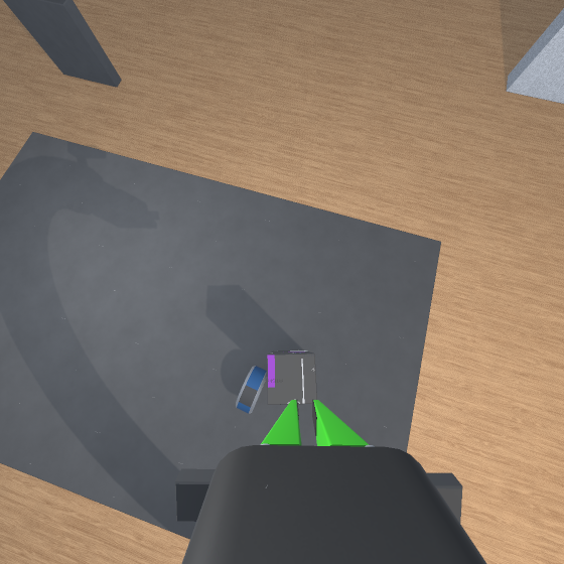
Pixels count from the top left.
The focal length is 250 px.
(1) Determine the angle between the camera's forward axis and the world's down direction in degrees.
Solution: 14
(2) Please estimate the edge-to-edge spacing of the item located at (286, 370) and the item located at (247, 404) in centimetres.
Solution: 1.1
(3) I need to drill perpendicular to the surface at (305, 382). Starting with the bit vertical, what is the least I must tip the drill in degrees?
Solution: 0
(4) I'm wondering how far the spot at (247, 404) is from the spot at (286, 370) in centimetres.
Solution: 17.6
